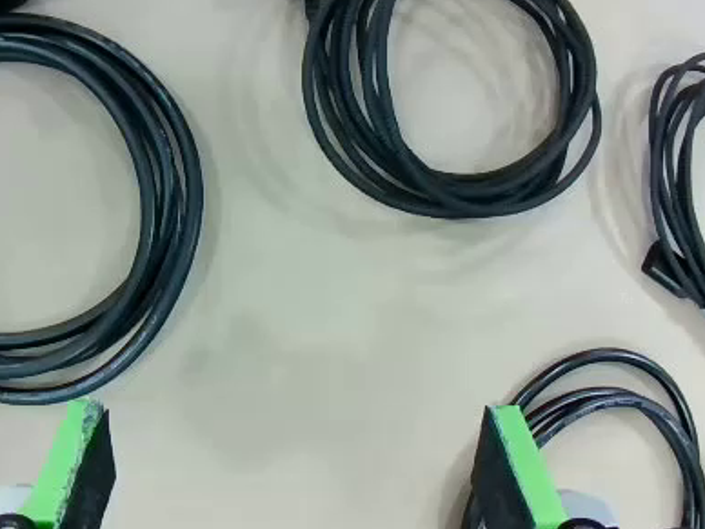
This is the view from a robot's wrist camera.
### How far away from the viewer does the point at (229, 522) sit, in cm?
24.2 cm.

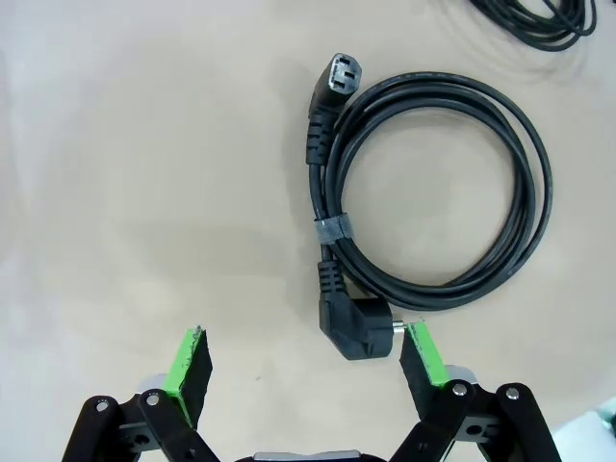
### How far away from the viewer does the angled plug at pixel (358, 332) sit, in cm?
18.9 cm.

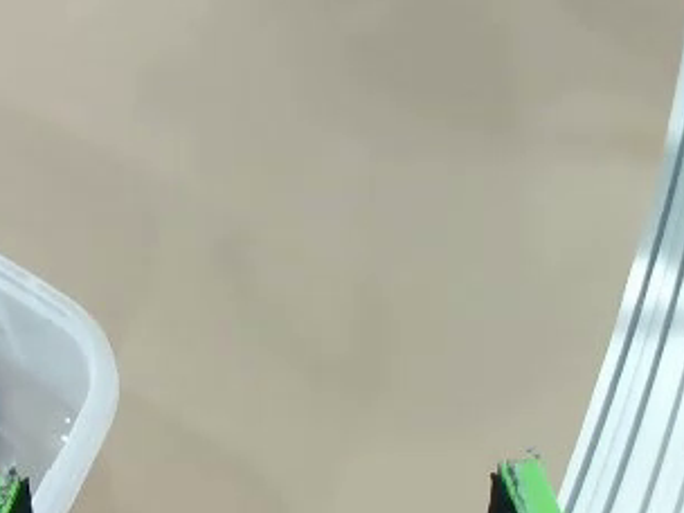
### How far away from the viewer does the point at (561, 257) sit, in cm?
49.7 cm.

